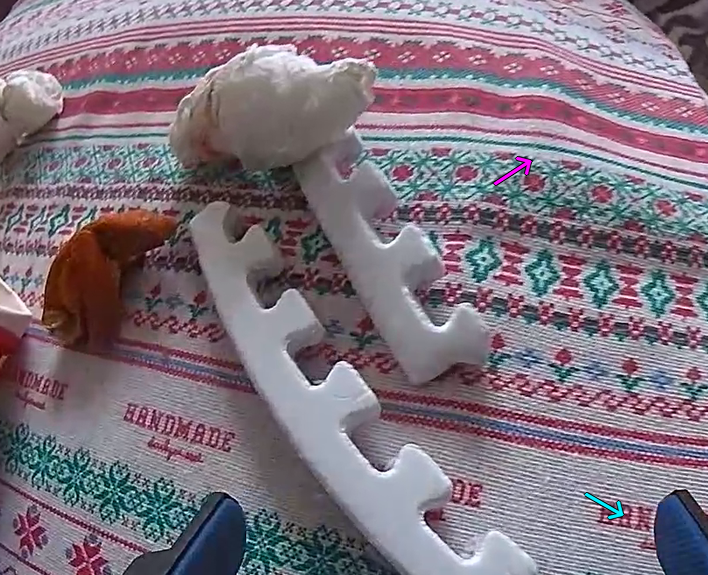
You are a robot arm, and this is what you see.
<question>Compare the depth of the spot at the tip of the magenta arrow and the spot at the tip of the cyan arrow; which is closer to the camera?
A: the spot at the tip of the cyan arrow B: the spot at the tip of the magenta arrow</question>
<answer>A: the spot at the tip of the cyan arrow</answer>
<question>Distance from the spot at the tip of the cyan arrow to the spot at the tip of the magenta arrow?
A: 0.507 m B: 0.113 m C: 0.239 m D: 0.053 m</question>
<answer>B: 0.113 m</answer>
